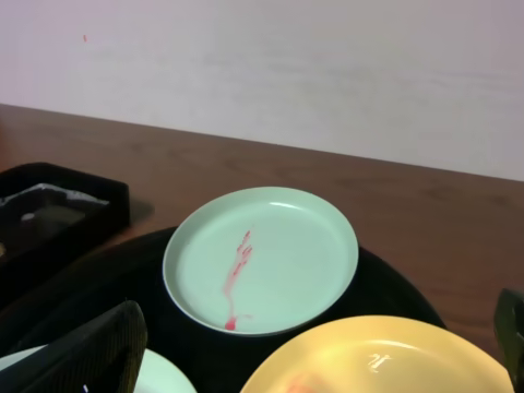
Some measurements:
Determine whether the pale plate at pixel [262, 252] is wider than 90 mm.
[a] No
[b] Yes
b
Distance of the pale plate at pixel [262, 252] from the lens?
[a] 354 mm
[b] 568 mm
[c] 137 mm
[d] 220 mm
a
